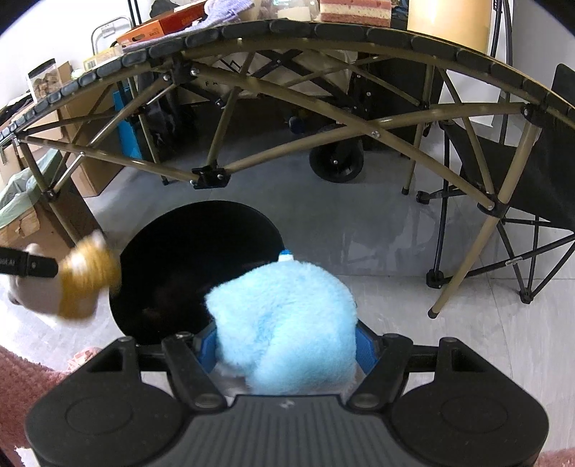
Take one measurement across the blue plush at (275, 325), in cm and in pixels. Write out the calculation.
Actual size ≈ 6.4 cm
Edges: (217, 329), (356, 321)
Size in pixels = √((356 - 217)² + (329 - 321)²) = 139 px
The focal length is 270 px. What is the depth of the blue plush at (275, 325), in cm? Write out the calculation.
Distance = focal length · actual size / size in pixels = 270 · 6.4 / 139 = 12.4 cm
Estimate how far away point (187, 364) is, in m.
0.07
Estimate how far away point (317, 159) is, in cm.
76.1
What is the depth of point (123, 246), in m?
0.69
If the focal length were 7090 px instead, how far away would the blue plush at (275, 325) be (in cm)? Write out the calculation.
Distance = focal length · actual size / size in pixels = 7090 · 6.4 / 139 = 326.4 cm
